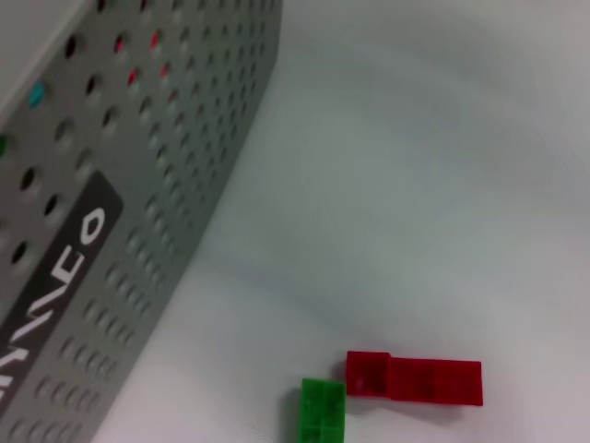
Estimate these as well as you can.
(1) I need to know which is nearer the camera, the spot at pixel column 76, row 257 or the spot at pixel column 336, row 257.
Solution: The nearer one is the spot at pixel column 76, row 257.
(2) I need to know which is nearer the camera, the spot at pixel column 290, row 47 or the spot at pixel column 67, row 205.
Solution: The nearer one is the spot at pixel column 67, row 205.
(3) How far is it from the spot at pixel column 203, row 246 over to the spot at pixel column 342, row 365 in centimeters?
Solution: Best guess: 7.2 centimetres.
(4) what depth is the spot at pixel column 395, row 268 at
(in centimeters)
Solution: The camera is 22.8 centimetres from the spot at pixel column 395, row 268.
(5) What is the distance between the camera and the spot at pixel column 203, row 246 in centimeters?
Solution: That's 22.7 centimetres.
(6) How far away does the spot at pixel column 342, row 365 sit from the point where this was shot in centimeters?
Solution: The spot at pixel column 342, row 365 sits about 21.4 centimetres away.
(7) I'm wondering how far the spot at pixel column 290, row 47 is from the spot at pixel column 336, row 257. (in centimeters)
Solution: Around 10.4 centimetres, point to point.
